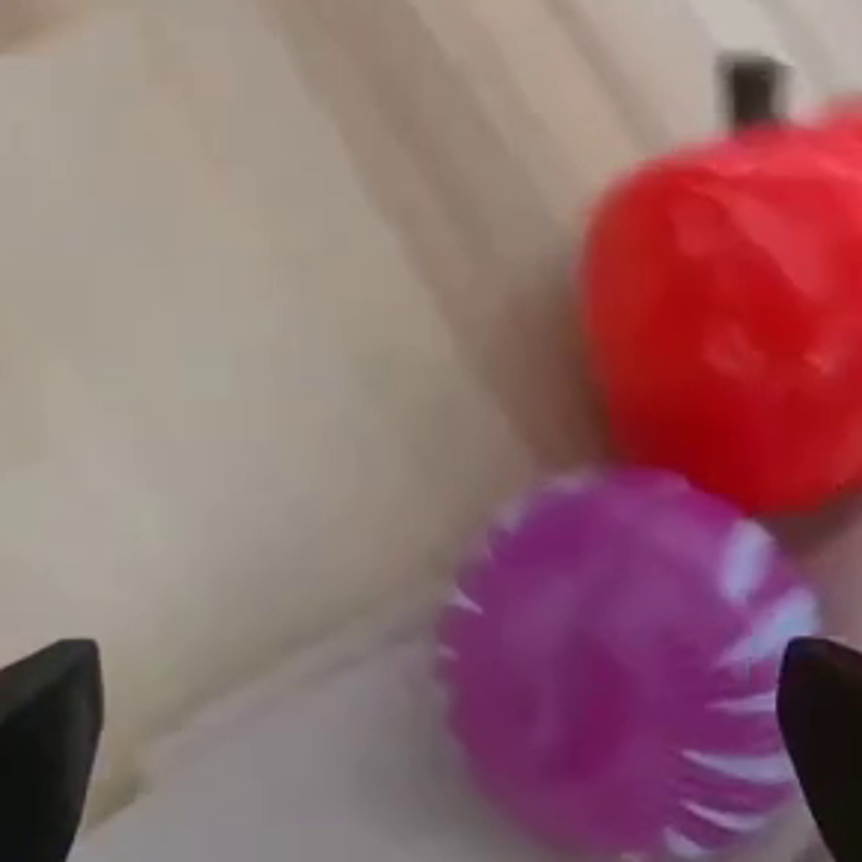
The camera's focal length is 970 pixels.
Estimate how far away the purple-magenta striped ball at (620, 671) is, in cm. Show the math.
Real size ≈ 5.4 cm
Edges: (591, 857), (652, 472)
Size in pixels = √((652 − 591)² + (857 − 472)²) = 390 px
Depth = focal length × real size / size in pixels = 970 × 5.4 / 390 = 13.4 cm
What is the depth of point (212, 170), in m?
0.174
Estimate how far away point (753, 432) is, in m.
0.137
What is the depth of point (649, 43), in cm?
18.3
